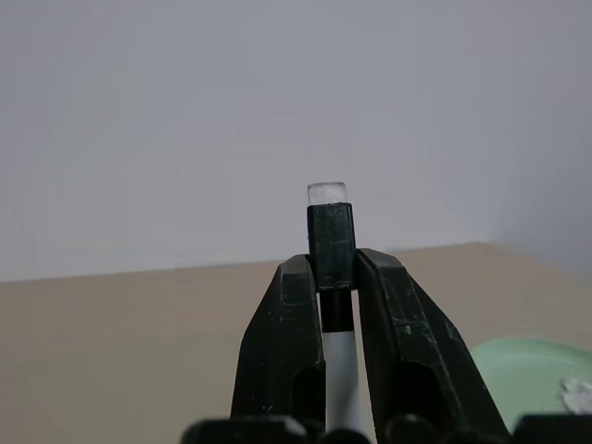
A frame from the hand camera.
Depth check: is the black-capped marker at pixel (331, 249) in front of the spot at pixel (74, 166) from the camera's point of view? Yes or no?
Yes

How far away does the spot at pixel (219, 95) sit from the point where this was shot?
It's 21.5 inches away.

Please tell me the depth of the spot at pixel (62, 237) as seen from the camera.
Approximately 21.6 inches.

